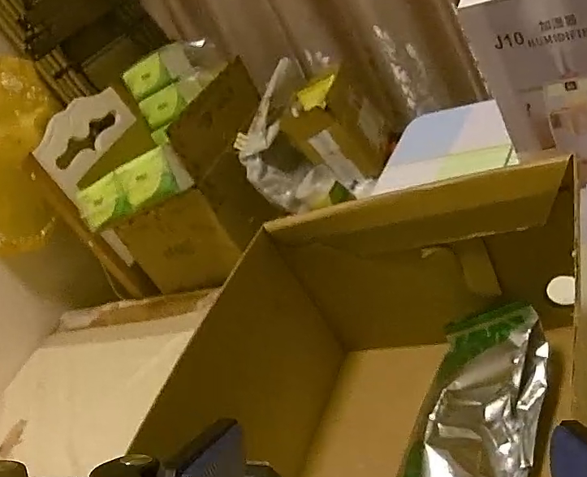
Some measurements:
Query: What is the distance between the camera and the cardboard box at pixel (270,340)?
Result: Depth: 395 mm.
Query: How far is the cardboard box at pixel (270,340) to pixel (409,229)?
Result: My estimate is 117 mm.
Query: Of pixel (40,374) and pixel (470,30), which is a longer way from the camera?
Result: That's pixel (40,374).
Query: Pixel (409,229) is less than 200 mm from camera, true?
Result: No
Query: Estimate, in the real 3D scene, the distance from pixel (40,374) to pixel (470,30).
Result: 1359 mm
